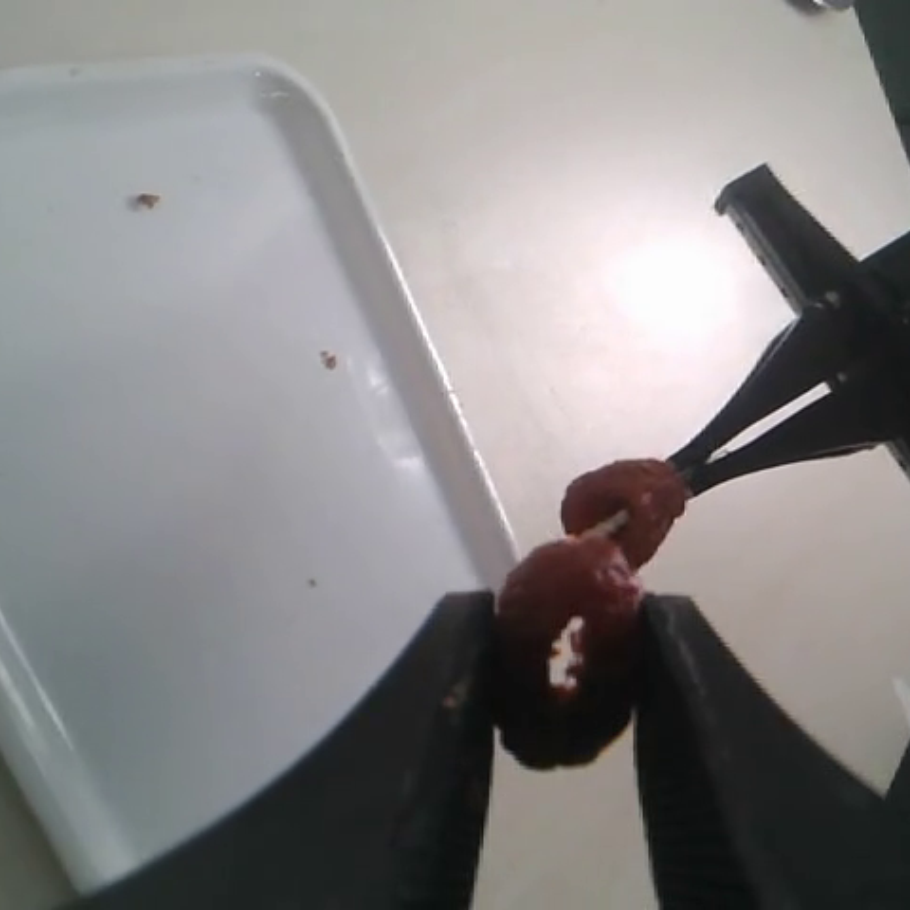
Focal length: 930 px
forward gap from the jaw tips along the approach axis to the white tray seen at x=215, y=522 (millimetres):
172
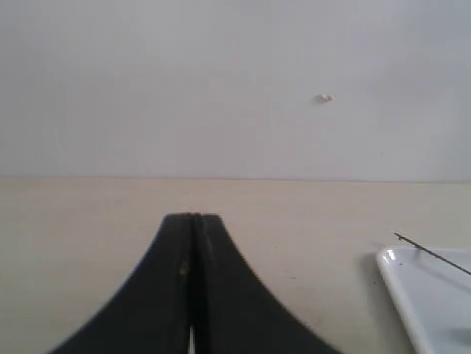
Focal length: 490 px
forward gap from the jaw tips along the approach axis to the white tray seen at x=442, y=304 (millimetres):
265
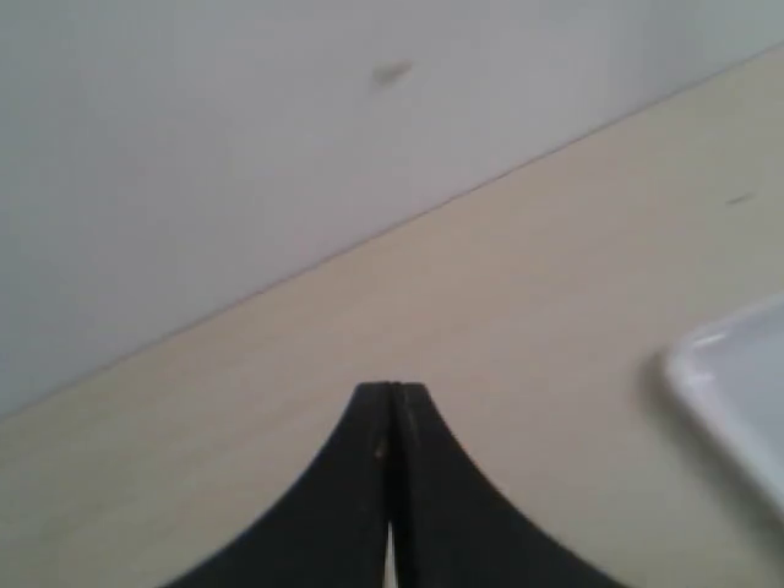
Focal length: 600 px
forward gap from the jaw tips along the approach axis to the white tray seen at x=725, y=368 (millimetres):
182
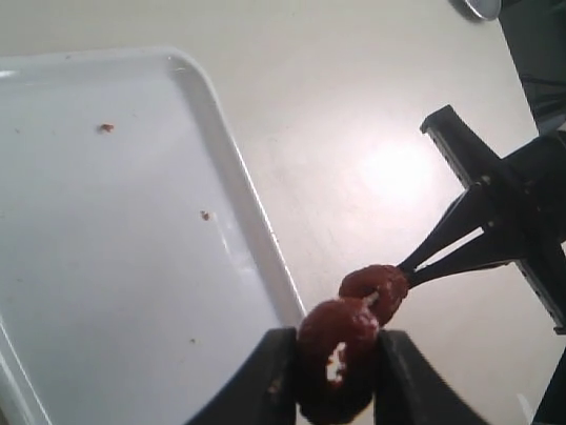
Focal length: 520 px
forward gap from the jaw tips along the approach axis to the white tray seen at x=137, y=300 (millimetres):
168
